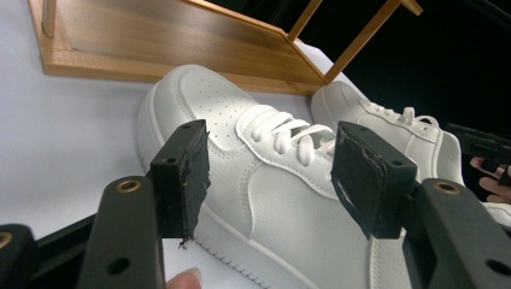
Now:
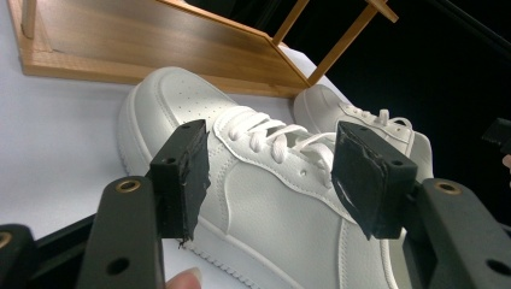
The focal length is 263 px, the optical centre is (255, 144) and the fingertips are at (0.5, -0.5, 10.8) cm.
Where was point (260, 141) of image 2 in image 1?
[285, 142]
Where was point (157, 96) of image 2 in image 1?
[177, 95]
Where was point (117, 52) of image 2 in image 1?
[135, 50]
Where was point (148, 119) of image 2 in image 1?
[168, 119]
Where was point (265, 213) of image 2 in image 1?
[290, 218]
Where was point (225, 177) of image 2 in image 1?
[249, 180]
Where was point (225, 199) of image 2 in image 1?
[249, 203]
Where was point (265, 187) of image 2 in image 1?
[291, 191]
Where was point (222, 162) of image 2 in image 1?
[245, 164]
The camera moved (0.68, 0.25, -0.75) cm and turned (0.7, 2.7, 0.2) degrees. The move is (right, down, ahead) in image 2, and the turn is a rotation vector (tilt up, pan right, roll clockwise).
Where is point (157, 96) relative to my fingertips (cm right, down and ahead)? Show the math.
Match in image 1: (177, 95)
Lens distortion: small
With the camera's turn undone = (177, 95) rotated by (-0.7, -2.7, -0.2) degrees = (163, 98)
Shift in x = 163 - 157 = 6 px, too small to triangulate
Depth by eye: about 18.6 cm
Right of the camera = (x - centre x) * depth / focal length = (157 - 255) * 18.6 / 263 = -6.9 cm
Down from the camera = (y - centre y) * depth / focal length = (96 - 144) * 18.6 / 263 = -3.4 cm
Offset = (right, down, depth) - fingertips = (-6.9, -3.4, 18.6) - (0.5, -0.5, 10.8) = (-7.4, -2.9, 7.8) cm
Is that point where the fingertips would close? no
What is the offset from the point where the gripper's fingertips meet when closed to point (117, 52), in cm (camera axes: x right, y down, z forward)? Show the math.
Match in image 1: (135, 50)
Lens distortion: small
With the camera's turn undone = (135, 50) rotated by (-0.7, -2.7, -0.2) degrees = (120, 52)
Shift in x = 120 - 117 = 3 px, too small to triangulate
Depth by eye: about 26.8 cm
Right of the camera: about -14.2 cm
Down from the camera: about -9.5 cm
Offset = (right, down, depth) - fingertips = (-14.2, -9.5, 26.8) - (0.5, -0.5, 10.8) = (-14.7, -9.0, 16.0) cm
Is that point where the fingertips would close? no
